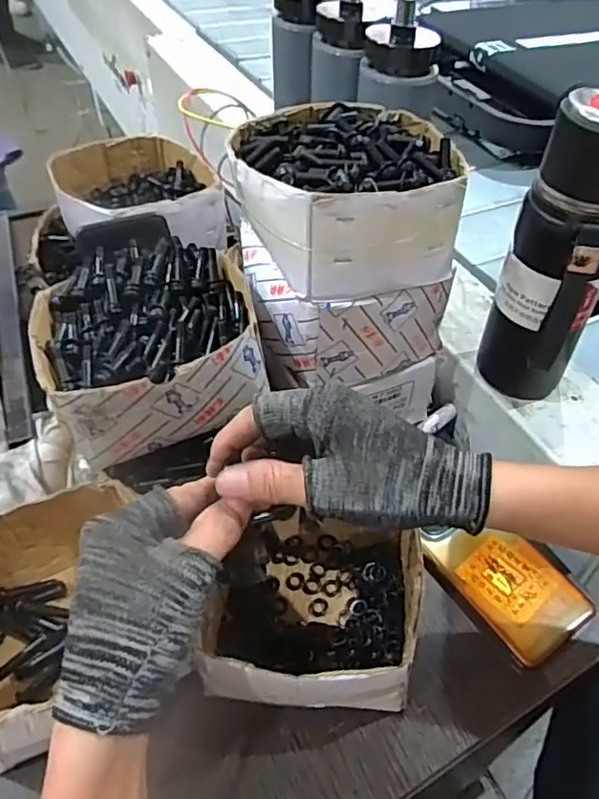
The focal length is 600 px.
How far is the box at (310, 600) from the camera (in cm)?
41.6
